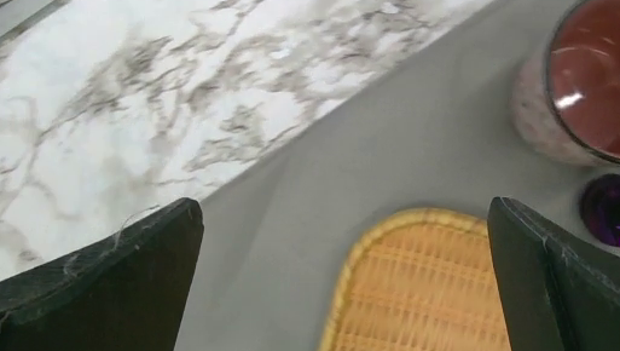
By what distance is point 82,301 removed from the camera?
3.63 inches

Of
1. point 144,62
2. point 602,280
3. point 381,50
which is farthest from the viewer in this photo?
point 144,62

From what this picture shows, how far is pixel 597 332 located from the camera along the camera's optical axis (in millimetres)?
78

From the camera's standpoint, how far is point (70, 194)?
43.1cm

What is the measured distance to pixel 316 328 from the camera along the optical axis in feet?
1.233

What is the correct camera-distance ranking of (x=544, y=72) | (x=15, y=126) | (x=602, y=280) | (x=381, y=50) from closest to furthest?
(x=602, y=280) < (x=544, y=72) < (x=381, y=50) < (x=15, y=126)

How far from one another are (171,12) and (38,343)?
366 mm

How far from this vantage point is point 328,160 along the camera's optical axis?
373mm

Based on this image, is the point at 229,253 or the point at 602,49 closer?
the point at 602,49

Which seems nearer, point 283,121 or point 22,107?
point 283,121

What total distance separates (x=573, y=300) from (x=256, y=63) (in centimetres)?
33.4

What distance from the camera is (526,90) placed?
282 millimetres

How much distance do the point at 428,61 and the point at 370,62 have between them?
0.042 meters

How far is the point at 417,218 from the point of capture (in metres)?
0.336

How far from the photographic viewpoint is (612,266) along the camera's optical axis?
89mm

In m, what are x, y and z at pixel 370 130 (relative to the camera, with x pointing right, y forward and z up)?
(0.043, 0.366, 0.032)

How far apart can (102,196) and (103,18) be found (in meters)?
0.138

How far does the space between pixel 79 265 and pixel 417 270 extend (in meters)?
0.278

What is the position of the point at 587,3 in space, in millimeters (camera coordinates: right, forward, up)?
(131, 227, 81)

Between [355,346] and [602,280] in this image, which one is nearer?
[602,280]

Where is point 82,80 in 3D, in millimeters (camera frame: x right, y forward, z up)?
(-176, 427, 75)

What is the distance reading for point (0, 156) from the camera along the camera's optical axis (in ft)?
1.460

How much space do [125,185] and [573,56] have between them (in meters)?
0.340
